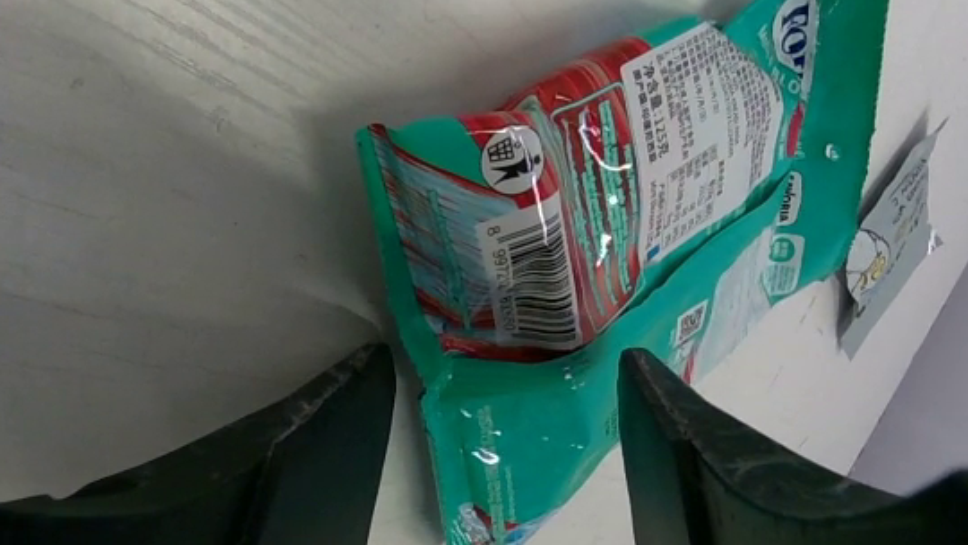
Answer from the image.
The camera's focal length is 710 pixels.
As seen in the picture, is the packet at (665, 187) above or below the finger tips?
above
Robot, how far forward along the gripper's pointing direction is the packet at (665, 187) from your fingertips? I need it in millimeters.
33
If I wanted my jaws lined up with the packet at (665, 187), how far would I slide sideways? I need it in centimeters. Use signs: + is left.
-3.6
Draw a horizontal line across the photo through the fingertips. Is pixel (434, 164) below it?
no
